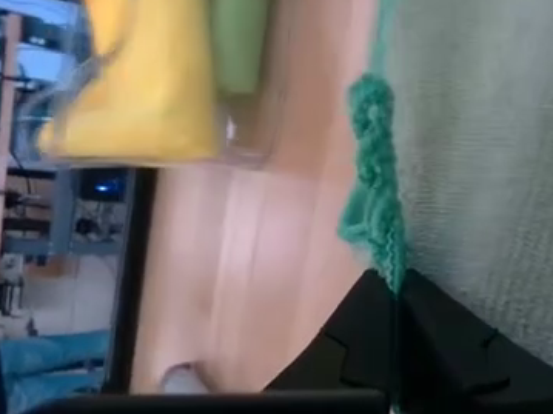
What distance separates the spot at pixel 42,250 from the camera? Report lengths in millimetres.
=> approximately 2995 mm
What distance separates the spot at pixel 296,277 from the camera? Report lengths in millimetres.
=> approximately 247 mm
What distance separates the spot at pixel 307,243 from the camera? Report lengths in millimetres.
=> approximately 241 mm
